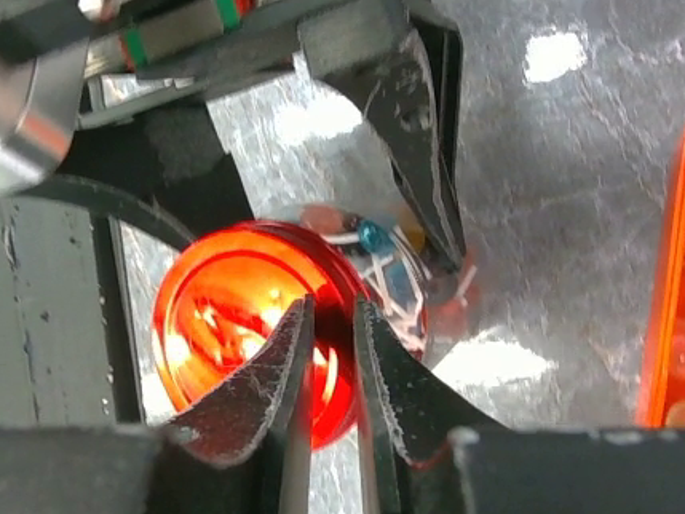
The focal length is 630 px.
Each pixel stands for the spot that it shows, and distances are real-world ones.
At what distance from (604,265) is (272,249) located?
0.15 m

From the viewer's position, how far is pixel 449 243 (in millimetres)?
206

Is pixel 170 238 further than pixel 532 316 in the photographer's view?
No

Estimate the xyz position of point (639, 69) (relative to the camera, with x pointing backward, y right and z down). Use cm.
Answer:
(-23.7, 11.5, -7.2)

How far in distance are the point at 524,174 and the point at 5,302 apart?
1.044 ft

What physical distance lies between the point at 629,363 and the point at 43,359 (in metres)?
0.32

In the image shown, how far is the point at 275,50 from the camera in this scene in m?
0.15

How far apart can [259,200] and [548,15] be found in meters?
0.15

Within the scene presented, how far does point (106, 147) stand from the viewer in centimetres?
17.7

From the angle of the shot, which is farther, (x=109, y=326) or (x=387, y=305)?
(x=109, y=326)

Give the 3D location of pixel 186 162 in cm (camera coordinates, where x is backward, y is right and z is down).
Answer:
(-21.2, -5.3, -3.3)

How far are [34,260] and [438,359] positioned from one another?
253mm

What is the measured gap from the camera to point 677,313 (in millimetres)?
230

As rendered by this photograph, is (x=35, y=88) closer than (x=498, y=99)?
Yes

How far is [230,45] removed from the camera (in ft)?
0.42

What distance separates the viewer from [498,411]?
0.27 metres

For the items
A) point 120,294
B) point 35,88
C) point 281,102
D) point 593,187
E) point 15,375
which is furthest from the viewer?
point 15,375

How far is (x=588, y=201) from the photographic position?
0.25 meters

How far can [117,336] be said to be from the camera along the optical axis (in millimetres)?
357

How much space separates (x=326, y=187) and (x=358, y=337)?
6.97 inches

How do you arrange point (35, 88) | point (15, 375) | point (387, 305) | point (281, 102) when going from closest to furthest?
point (35, 88) → point (387, 305) → point (281, 102) → point (15, 375)

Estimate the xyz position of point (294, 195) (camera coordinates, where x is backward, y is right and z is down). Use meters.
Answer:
(-0.301, -0.023, -0.030)

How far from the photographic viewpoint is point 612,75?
241mm
